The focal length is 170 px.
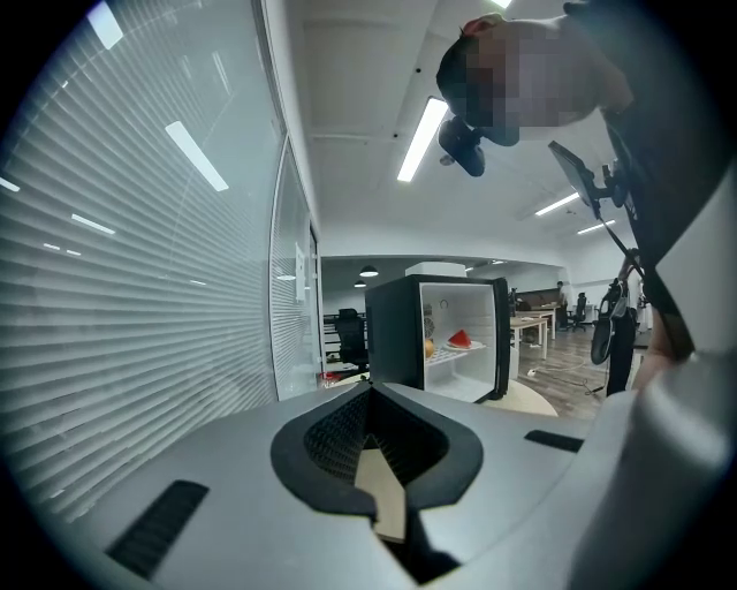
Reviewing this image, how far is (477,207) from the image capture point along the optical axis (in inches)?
133.61

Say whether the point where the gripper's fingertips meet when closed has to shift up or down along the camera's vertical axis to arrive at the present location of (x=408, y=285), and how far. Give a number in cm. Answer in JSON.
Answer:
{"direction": "up", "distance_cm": 9.1}

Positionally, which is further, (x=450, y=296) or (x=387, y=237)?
(x=387, y=237)

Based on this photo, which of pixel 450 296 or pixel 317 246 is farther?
pixel 317 246

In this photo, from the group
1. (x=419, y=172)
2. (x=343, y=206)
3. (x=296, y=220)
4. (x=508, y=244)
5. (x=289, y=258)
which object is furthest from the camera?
(x=508, y=244)

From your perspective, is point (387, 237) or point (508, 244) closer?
point (387, 237)

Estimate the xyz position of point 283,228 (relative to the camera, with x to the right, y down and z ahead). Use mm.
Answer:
(-584, -488, 1090)

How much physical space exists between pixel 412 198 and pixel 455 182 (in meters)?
0.89

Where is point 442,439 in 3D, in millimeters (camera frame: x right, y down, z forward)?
(29, 54, 54)

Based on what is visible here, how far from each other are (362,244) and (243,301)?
264.5cm

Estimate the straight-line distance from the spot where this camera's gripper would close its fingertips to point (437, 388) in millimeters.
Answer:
667

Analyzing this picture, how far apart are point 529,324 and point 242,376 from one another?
3.41m

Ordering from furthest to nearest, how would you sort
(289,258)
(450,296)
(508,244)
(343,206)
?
(508,244) > (343,206) > (289,258) > (450,296)

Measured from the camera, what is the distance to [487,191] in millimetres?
2857

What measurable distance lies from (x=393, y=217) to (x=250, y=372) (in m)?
3.31

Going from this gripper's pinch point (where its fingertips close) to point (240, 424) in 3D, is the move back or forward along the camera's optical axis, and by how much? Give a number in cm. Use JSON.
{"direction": "back", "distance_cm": 5.6}

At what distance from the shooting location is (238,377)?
19.76 inches

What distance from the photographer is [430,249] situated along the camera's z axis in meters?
3.17

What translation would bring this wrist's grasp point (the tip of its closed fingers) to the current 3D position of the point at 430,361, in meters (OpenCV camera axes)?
(0.185, 0.141, 0.404)

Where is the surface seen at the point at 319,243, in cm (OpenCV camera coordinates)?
(-85.6, -97.2, 291.7)

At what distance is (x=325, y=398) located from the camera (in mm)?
87

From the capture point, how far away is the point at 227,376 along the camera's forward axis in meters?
0.44

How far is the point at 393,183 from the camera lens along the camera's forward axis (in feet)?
9.39

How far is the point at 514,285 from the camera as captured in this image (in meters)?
4.03

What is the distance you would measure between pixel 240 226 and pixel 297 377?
42.09 inches

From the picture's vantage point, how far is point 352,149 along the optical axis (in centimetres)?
210.3

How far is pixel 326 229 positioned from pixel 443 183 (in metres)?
2.38
